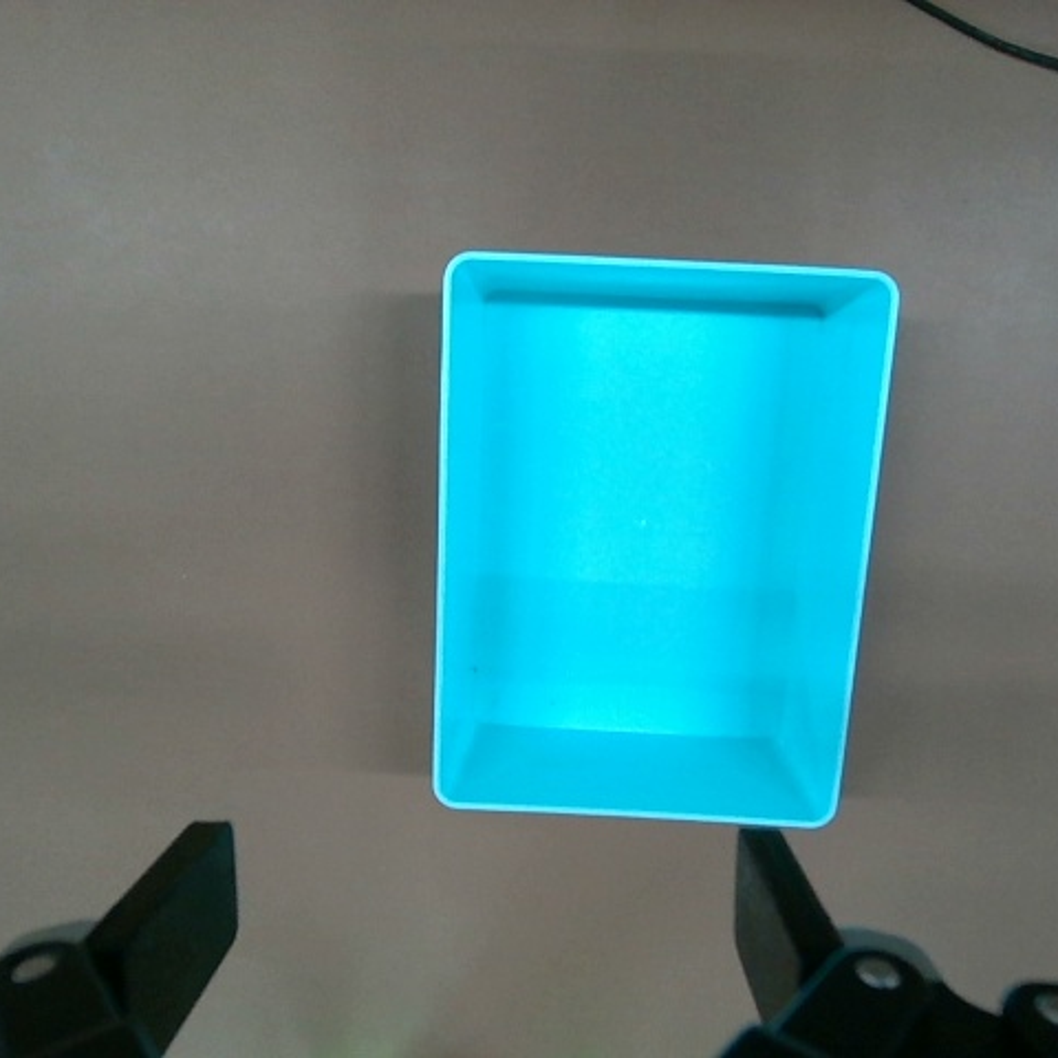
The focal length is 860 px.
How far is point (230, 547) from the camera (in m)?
0.57
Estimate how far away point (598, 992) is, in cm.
61.9
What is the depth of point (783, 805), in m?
0.51
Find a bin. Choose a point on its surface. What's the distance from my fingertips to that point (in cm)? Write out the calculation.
Where the fingertips would meet: pixel (493, 843), depth ≈ 16.4 cm
Bin: pixel (854, 554), depth ≈ 47.3 cm
Forward = object depth - fingertip depth = 47.3 - 16.4 = 30.9 cm
Right of the fingertips ≈ 18.0 cm
Down from the fingertips ≈ -4.8 cm
Straight-line distance = sqrt(forward^2 + right^2 + down^2) = sqrt(30.9^2 + 18.0^2 + (-4.8)^2) = 36.1 cm
